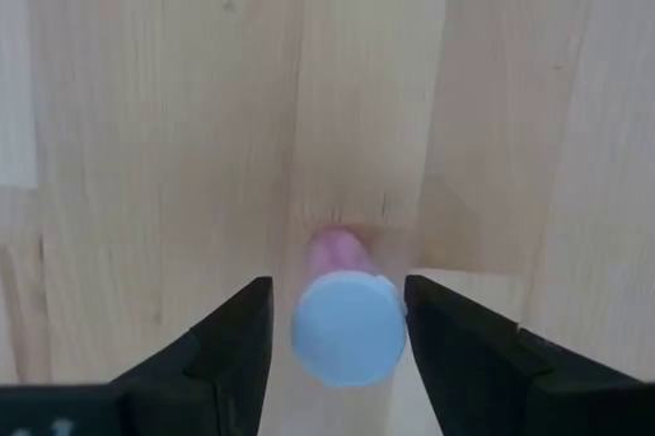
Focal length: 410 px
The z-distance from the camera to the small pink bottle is 4 inches.
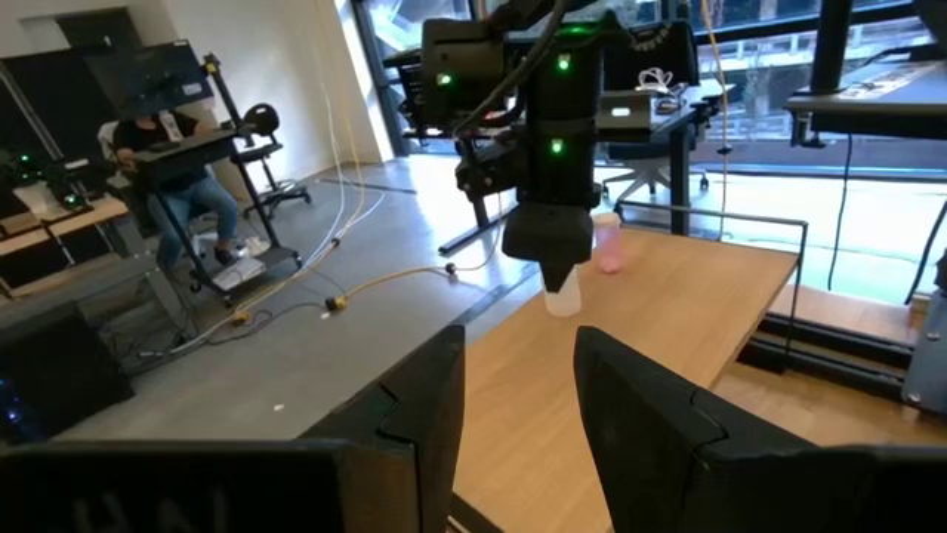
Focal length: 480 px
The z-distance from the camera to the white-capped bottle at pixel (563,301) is 18 inches.
